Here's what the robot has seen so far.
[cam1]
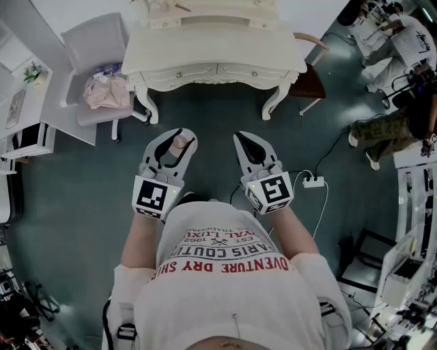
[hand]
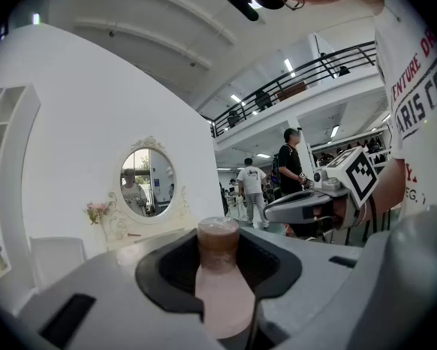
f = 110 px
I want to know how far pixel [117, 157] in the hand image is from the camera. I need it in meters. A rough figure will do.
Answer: 0.7
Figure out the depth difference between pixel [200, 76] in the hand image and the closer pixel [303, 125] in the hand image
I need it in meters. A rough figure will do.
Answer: 1.2
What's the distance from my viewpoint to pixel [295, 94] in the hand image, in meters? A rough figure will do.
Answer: 2.1
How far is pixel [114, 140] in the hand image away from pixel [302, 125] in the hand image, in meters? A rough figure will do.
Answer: 4.0
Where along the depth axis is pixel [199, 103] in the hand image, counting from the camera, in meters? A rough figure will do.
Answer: 4.4
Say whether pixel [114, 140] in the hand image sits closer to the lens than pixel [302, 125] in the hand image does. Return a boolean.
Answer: true
